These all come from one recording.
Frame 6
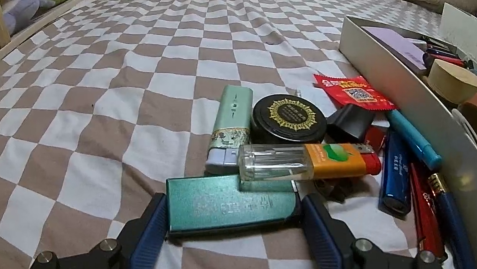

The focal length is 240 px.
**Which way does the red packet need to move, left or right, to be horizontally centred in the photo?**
left

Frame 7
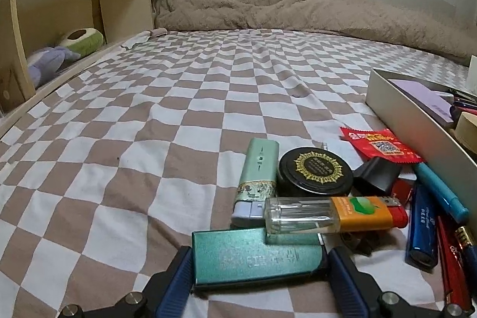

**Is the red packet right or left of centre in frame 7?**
right

